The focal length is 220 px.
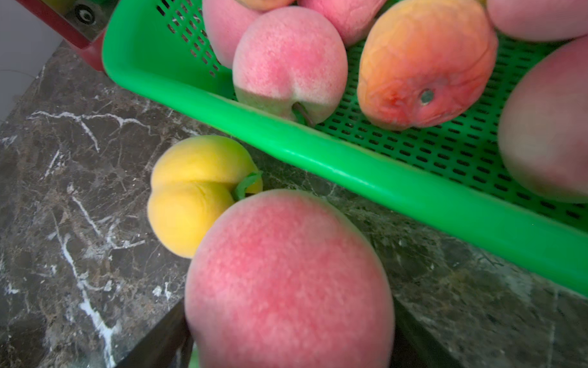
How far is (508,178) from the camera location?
0.143 m

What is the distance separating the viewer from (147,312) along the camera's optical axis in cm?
19.0

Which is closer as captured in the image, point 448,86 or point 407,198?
point 407,198

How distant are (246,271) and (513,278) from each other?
6.31 inches

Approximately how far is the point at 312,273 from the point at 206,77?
0.734ft

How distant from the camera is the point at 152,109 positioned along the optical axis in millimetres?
270

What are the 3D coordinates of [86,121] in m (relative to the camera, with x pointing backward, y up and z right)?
(-0.305, 0.085, -0.303)

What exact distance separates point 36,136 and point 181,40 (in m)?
0.343

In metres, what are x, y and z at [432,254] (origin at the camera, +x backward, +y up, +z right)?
(-0.145, -0.043, 0.091)

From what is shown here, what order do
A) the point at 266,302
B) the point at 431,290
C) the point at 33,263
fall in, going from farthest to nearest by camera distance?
1. the point at 33,263
2. the point at 431,290
3. the point at 266,302

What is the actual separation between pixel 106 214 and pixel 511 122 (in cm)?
35.4

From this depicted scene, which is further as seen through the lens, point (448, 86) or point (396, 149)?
point (396, 149)

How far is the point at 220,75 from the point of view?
231 millimetres

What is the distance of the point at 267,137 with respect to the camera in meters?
0.088

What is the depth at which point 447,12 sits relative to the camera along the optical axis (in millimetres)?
110

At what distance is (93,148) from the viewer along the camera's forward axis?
28.2 centimetres

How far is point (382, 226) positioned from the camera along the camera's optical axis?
15.8cm

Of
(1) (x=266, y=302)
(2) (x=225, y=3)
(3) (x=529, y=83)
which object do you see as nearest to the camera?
(1) (x=266, y=302)

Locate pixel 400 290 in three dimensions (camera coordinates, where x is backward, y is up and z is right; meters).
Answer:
(-0.145, -0.065, 0.070)

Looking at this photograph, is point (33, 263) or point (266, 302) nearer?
point (266, 302)

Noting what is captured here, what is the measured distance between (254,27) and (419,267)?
0.590 ft

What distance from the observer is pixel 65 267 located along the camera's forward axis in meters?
0.235

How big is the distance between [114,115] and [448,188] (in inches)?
14.98
